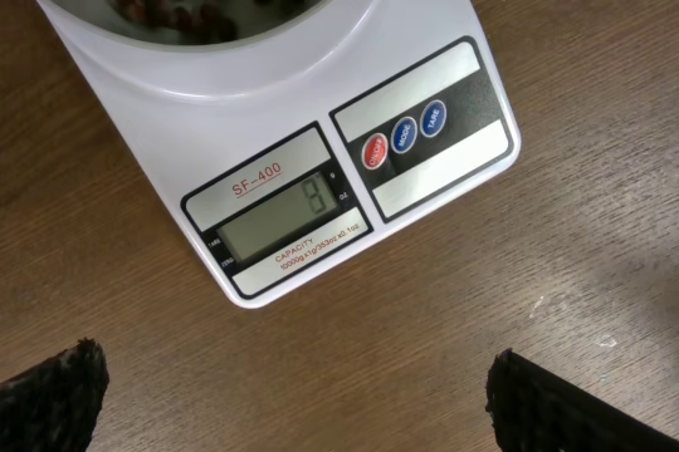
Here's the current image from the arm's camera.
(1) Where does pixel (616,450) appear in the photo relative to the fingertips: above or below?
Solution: below
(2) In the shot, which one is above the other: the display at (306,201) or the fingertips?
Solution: the display at (306,201)
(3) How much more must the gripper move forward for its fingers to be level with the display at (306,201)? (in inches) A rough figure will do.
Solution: 4
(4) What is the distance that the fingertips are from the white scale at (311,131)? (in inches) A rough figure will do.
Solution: 4
